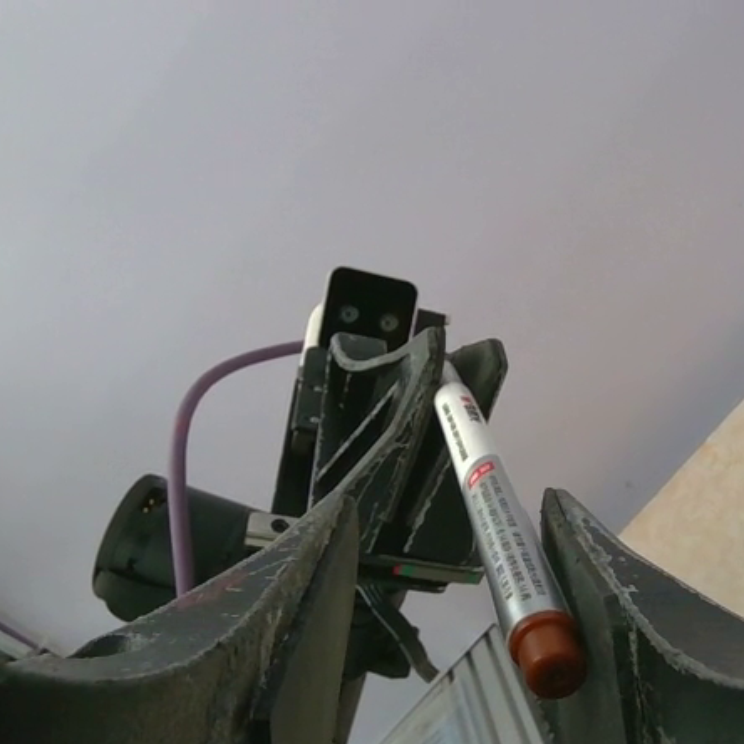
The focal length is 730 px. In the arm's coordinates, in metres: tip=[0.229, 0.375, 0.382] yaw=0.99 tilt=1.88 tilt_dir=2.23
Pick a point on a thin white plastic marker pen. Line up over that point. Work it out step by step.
Thin white plastic marker pen: pixel (545, 649)
Spot straight below the gripper: below the image
Offset right in the image ≈ 0.015 m
Offset up in the image ≈ -0.051 m (as if seen from straight overhead; perspective puts the point's pixel above the landing spot)
Image right, in the arm's axes = (cos(yaw), sin(yaw)) = (cos(0.99), sin(0.99)) = (0.549, 0.836)
Image up, in the arm's axes = (-sin(yaw), cos(yaw)) = (-0.836, 0.549)
Move = offset right × image right + offset up × image up = 0.015 × (0.549, 0.836) + (-0.051) × (-0.836, 0.549) = (0.051, -0.015) m
Target = tip + move = (0.229, 0.375) + (0.051, -0.015) = (0.280, 0.360) m
Length of the move = √(0.051² + (-0.015)²) = 0.053 m
Lined up to begin with (within 0.02 m)? 0.053 ≥ 0.02, so no
